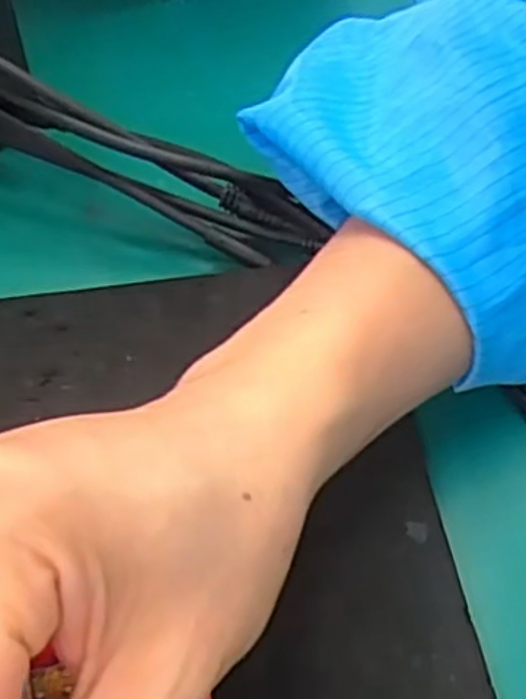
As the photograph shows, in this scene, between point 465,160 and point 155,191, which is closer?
point 465,160

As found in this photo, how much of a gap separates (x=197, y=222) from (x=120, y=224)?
1.38 inches

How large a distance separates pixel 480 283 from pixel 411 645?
97 millimetres

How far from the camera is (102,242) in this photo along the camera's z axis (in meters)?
0.32

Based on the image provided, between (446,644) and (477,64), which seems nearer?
(446,644)

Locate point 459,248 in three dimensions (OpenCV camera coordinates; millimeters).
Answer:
(53, -27, 227)

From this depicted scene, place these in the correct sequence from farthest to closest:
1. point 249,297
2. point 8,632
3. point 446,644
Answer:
point 249,297
point 446,644
point 8,632

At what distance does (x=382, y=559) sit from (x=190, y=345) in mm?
92

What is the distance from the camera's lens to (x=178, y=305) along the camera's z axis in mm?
286

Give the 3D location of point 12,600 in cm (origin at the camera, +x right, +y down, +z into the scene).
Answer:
(-3.8, 3.9, 13.3)

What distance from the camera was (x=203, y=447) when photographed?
167 mm

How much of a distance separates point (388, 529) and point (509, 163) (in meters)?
0.11

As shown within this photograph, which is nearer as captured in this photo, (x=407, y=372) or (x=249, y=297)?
(x=407, y=372)

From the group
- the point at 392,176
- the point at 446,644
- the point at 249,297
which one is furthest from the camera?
the point at 249,297

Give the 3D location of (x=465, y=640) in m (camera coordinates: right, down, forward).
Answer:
(0.052, 0.075, 0.213)

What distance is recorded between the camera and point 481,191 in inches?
9.23

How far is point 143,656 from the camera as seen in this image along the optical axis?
0.497 ft

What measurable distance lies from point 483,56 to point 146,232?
13.4 cm

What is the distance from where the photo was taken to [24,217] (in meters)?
0.33

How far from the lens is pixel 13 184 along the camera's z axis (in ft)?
1.12

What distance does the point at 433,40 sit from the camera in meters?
0.28

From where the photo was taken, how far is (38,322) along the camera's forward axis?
28.4 centimetres
